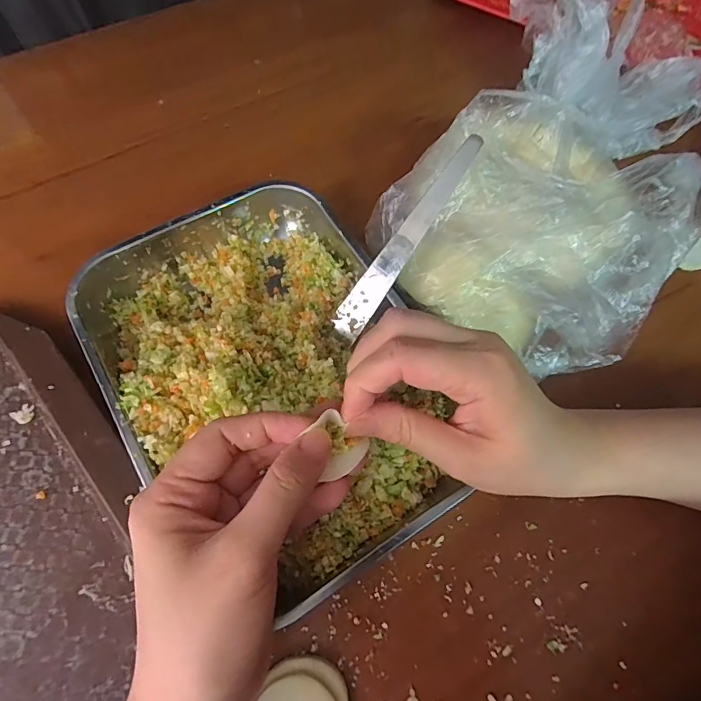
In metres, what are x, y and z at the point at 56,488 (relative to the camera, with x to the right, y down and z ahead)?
(-0.183, 0.086, 0.276)

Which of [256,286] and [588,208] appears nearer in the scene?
[588,208]

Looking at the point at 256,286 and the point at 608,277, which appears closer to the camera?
the point at 608,277

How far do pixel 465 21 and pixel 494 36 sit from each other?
0.05m

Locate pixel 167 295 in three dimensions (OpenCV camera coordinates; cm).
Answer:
(-13.2, -4.0, 32.0)

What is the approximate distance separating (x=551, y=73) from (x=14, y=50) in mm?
714

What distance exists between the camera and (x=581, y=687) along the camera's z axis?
247 millimetres

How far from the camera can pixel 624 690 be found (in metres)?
0.25

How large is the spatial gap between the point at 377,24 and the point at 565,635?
22.10 inches

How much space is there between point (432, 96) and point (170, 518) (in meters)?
0.42

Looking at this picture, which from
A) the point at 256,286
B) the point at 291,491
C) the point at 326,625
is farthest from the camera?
the point at 256,286

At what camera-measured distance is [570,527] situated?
0.28 meters

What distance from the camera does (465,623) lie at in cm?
25.7

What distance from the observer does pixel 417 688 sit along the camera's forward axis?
24.4 cm

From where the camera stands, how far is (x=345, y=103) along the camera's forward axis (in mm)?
439

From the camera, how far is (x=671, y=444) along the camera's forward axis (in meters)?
0.24

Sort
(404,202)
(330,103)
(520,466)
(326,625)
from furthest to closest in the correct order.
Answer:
1. (330,103)
2. (404,202)
3. (326,625)
4. (520,466)

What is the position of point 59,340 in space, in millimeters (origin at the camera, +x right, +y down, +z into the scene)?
(-191, -7, 290)

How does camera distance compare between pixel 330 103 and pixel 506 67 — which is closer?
pixel 506 67

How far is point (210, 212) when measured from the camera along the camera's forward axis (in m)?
0.32

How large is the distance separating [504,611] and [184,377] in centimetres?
23.2

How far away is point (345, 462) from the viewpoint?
21.2 cm

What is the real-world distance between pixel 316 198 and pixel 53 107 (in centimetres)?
64.2
